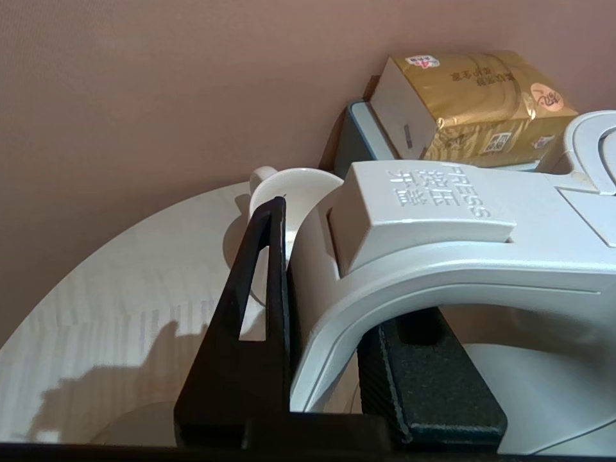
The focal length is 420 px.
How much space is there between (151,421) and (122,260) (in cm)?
15.5

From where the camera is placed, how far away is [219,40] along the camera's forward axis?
33.2 centimetres

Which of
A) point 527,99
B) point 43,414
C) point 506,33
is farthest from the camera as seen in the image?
point 506,33

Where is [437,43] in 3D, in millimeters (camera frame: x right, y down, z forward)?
(121, -176, 402)

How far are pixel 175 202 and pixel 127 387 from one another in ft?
0.698

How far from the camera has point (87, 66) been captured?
31.4 centimetres

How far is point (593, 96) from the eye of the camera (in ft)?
1.806

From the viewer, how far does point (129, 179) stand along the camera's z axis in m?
0.423

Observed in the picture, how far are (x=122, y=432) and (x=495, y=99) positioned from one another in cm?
39.0

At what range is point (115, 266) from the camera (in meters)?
0.391

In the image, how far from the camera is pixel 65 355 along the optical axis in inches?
13.13

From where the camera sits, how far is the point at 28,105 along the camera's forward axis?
1.066ft

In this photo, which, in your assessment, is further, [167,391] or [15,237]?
[15,237]

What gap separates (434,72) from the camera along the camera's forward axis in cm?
35.7

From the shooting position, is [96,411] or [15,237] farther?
[15,237]

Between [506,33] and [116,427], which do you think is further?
[506,33]

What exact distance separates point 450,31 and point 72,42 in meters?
0.321

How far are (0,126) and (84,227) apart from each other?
0.150 metres

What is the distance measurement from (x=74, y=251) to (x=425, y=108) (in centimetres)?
41.4

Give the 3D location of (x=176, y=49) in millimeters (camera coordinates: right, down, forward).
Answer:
(-103, -142, 326)

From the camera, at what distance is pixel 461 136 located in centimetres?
34.7

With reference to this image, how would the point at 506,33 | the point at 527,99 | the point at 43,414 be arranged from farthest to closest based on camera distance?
the point at 506,33 > the point at 527,99 > the point at 43,414

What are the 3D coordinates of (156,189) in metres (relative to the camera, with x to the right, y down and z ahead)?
(-0.163, -0.045, 0.446)
